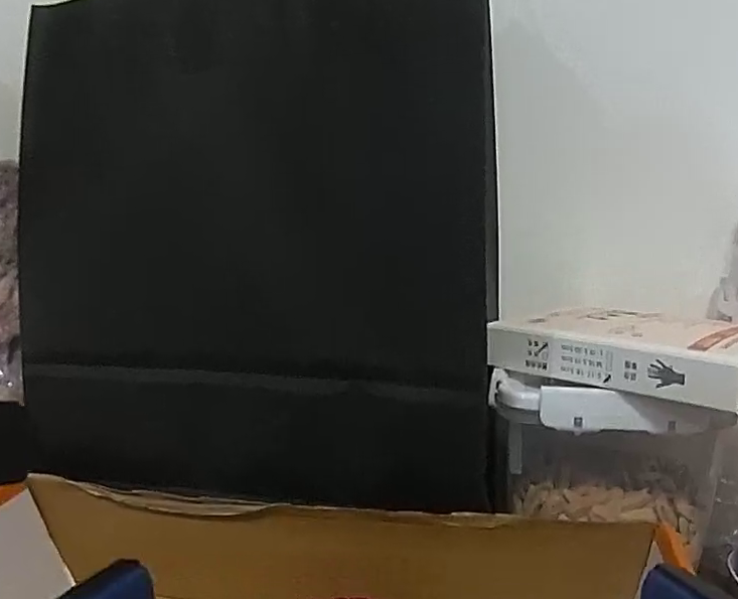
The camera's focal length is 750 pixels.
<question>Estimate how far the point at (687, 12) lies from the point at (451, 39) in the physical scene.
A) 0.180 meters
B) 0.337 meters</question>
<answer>A</answer>
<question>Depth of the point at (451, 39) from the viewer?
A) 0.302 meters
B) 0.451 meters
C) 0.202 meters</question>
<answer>A</answer>
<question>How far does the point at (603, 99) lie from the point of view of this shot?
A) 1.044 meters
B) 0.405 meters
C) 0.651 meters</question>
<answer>B</answer>
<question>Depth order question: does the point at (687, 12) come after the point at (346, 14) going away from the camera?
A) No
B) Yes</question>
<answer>B</answer>
